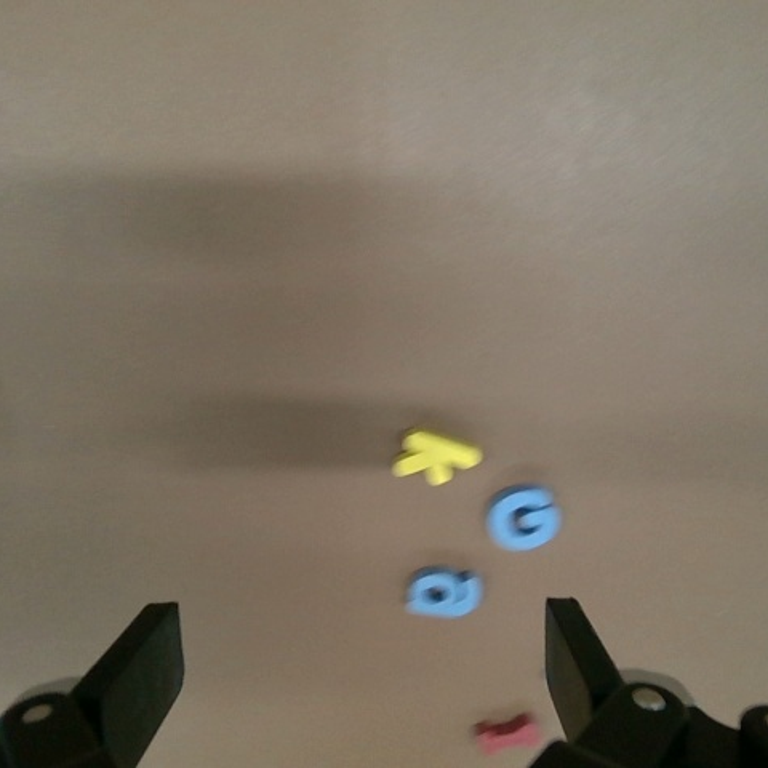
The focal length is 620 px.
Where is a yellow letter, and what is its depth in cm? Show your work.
Location: (432, 456)
Edge pixels: (402, 450), (470, 468)
Apparent size = √((470 − 402)² + (468 − 450)²) = 70 px
Physical size ≈ 3.2 cm
Distance = focal length × physical size / apparent size = 620 × 3.2 / 70 = 28.3 cm
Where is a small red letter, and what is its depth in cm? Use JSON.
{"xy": [504, 733], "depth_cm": 33.6}
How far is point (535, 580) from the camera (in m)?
0.309
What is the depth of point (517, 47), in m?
0.233
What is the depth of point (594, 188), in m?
0.249
